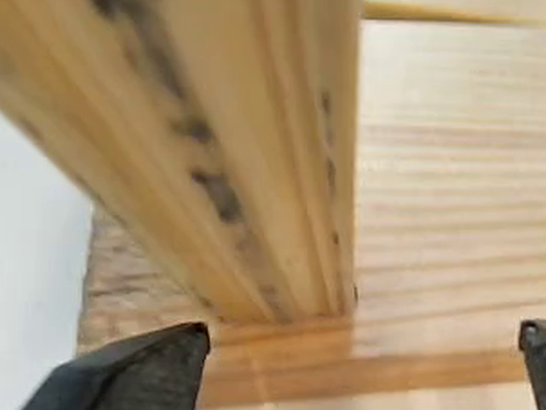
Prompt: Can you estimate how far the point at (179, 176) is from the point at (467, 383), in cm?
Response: 9.7 centimeters

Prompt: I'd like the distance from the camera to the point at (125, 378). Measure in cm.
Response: 7.6 centimeters

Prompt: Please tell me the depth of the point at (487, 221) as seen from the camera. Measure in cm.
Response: 13.8 centimeters

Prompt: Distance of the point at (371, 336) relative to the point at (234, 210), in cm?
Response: 5.6 centimeters

